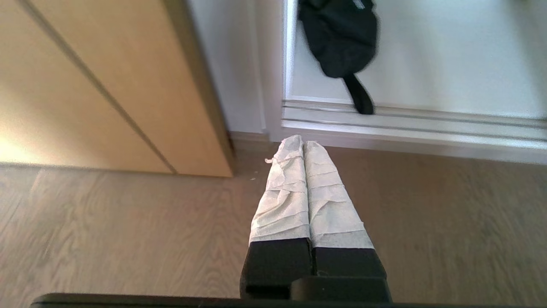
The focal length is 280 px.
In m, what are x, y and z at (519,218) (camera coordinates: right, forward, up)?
(0.632, 0.707, -0.152)

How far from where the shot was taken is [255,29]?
1.489 ft

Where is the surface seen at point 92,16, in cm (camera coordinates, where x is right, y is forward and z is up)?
(-20.6, 31.0, 16.2)

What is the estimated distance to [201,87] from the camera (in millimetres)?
430

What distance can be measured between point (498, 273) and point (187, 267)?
2.439ft

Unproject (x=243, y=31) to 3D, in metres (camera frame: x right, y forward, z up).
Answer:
(-0.050, 0.454, 0.211)

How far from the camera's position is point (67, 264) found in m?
0.674

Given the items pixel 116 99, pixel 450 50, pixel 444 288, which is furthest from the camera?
pixel 450 50

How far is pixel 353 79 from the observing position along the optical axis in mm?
796

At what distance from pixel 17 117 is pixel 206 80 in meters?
0.393

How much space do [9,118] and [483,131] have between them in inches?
43.02

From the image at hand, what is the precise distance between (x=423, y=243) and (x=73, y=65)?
0.795 m

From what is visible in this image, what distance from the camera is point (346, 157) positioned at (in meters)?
0.789

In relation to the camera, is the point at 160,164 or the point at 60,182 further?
the point at 60,182

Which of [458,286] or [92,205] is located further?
[92,205]

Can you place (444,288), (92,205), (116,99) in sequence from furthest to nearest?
1. (92,205)
2. (444,288)
3. (116,99)

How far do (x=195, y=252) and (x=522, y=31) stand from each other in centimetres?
118.9

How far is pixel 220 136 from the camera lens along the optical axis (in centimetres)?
57.4

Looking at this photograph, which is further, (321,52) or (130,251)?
(321,52)

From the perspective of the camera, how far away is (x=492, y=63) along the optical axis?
2.705ft

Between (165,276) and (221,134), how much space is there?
14.58 inches

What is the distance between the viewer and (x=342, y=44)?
714 millimetres

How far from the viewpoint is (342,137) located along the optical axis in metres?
0.767
